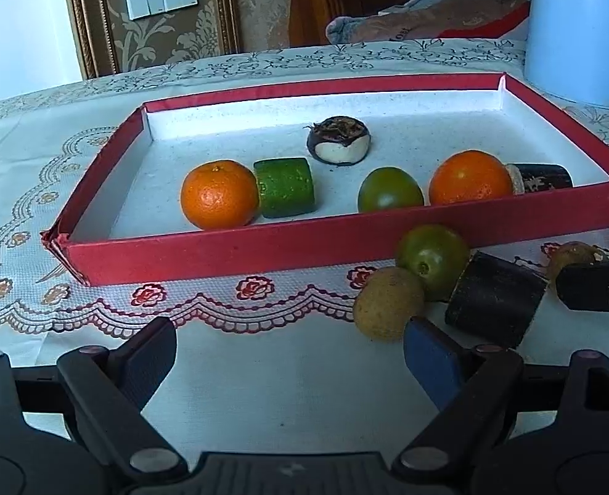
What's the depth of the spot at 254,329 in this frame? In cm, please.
19.7 cm
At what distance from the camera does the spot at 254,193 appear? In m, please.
0.245 m
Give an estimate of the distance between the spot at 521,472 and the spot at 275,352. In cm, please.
13.8 cm
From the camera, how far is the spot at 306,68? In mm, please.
531 mm
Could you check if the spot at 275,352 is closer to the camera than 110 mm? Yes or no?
No
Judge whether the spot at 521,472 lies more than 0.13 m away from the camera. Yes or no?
No
